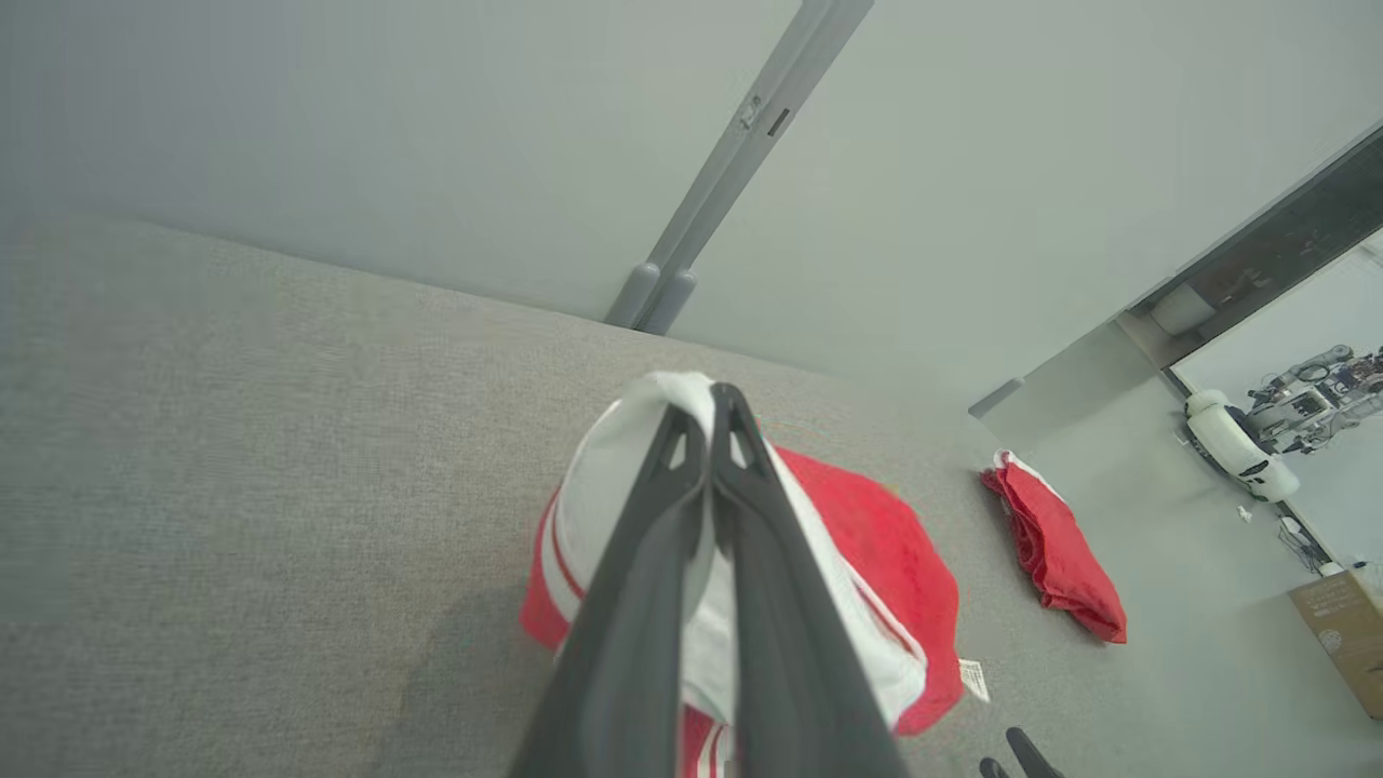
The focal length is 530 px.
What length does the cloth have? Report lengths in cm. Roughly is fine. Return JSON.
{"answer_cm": 20}
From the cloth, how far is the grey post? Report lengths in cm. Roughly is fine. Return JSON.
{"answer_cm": 55}
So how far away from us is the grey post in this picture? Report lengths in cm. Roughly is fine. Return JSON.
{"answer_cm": 66}
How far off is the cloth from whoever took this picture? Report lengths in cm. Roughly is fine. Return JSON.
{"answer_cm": 48}
